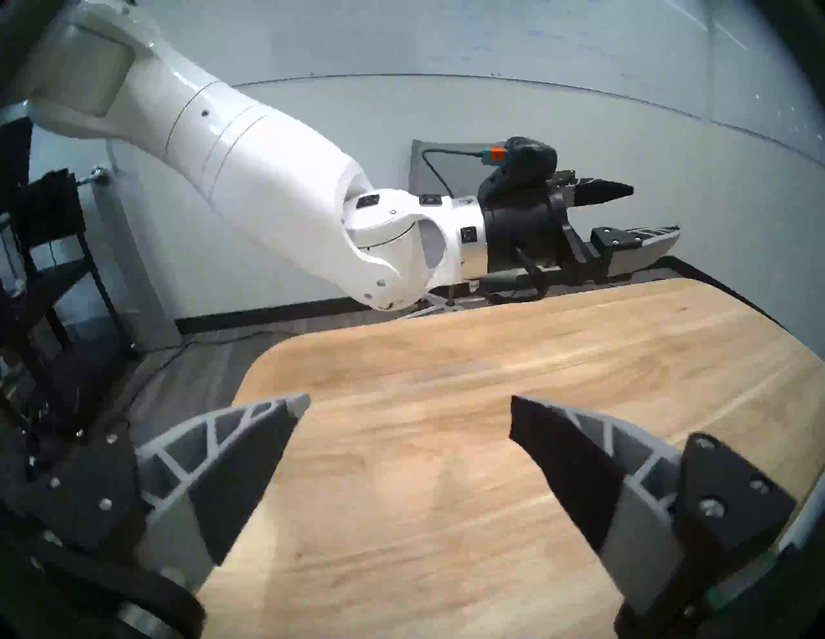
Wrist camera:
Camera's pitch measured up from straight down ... 56 deg
